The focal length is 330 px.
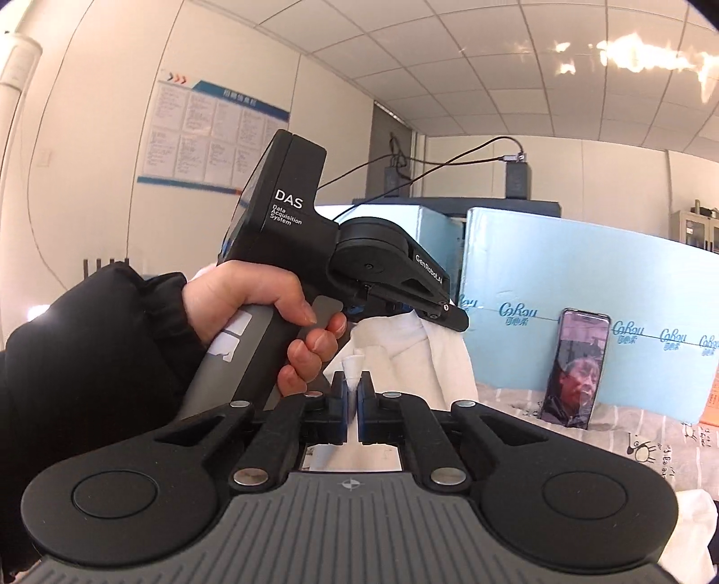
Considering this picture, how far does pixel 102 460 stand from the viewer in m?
0.050

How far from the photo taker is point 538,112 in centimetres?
280.3

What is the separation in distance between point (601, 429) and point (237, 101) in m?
2.646

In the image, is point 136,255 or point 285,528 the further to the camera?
point 136,255

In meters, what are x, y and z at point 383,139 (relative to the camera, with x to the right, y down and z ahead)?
(0.414, -1.887, 3.620)

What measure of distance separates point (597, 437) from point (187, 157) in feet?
7.748

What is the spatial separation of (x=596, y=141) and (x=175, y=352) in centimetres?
464.2

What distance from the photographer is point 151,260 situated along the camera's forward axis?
1.822 meters

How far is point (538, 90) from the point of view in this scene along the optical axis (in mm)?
2346

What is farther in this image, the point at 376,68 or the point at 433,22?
the point at 376,68

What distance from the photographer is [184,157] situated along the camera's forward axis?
1.865 meters

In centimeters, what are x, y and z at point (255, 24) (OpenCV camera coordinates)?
(-72.4, -215.4, 190.1)

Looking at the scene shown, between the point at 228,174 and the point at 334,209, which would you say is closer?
the point at 334,209

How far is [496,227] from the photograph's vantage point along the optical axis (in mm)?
430

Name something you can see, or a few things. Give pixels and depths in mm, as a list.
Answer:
- black sleeve (90, 360): 122 mm

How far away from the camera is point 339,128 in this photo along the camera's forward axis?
2.977 m

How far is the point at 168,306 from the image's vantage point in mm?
156

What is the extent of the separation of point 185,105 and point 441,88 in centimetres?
244.8
